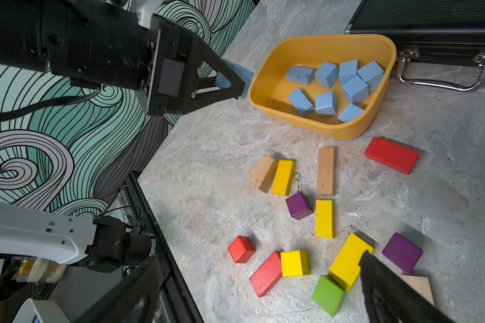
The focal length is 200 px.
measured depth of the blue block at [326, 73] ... 373 millimeters.
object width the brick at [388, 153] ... 33 millimeters.
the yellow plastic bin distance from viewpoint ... 417 millimeters.
